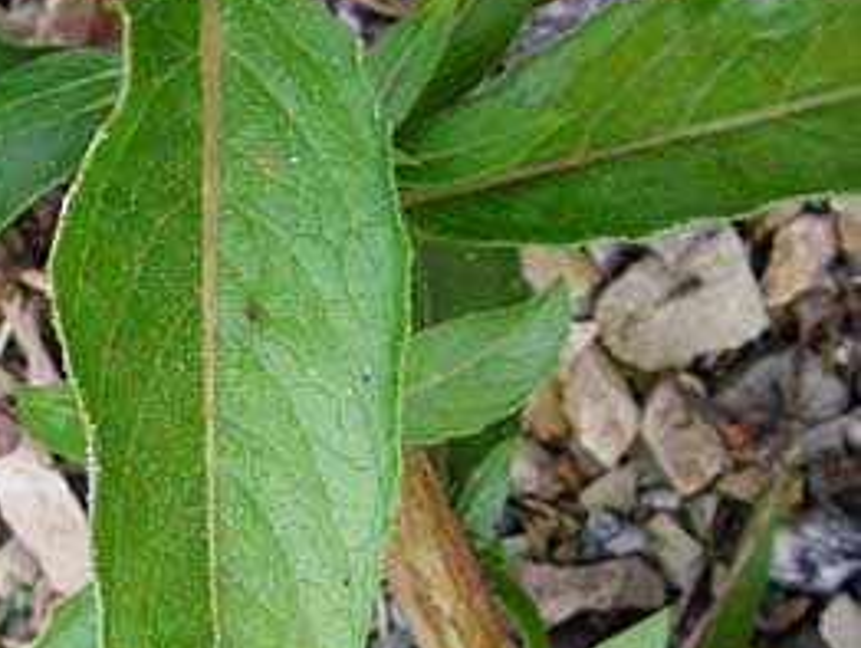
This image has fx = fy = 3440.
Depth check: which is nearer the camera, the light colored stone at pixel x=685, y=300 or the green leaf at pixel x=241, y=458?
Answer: The green leaf.
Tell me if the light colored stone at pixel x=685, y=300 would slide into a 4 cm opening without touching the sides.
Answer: Yes.
